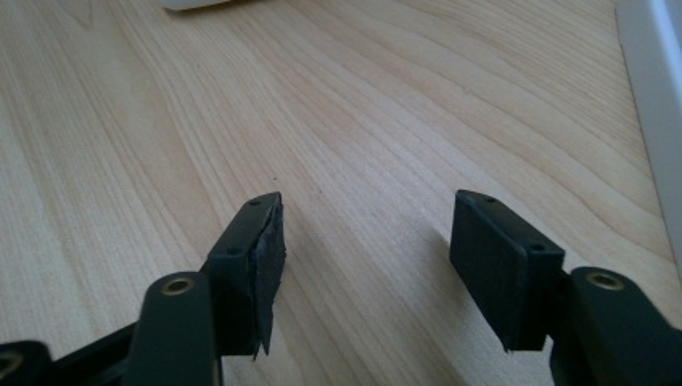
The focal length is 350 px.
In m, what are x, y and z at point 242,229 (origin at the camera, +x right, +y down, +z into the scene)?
(-0.020, 0.008, 0.072)

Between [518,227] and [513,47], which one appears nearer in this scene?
[518,227]

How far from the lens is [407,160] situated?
0.404 ft

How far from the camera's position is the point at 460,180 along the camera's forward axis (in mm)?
119

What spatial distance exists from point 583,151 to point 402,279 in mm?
82

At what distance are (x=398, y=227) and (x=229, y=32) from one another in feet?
0.382

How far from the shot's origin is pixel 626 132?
0.129 m

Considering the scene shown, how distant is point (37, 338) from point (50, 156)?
2.52 inches

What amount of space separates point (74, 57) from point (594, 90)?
0.217m

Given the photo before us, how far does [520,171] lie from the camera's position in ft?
0.397

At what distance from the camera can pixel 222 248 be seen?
65mm

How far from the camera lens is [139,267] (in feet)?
0.346

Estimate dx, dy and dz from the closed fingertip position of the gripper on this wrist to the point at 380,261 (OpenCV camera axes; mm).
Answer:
(3, 14, -6)

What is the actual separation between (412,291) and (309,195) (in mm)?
45

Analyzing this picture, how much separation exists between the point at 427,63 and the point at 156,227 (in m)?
0.120

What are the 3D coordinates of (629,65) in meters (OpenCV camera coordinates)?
(0.119, -0.053, 0.143)

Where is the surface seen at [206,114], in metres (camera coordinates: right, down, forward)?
(-0.051, -0.030, 0.134)

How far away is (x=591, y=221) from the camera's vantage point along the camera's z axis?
0.112 meters

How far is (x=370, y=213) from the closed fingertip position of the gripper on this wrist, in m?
0.002

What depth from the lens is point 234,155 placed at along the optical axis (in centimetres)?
12.5

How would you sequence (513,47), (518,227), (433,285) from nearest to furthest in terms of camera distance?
(518,227) < (433,285) < (513,47)

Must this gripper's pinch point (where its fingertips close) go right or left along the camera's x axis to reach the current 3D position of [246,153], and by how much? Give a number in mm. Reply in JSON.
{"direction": "left", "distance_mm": 42}

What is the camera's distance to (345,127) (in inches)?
5.12

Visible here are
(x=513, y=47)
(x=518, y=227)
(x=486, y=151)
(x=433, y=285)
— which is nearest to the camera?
(x=518, y=227)

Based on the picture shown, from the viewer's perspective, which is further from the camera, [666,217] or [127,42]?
[127,42]

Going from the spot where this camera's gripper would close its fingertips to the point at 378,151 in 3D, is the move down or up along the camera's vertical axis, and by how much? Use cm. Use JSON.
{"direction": "up", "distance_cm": 2.1}

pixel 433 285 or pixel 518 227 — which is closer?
pixel 518 227
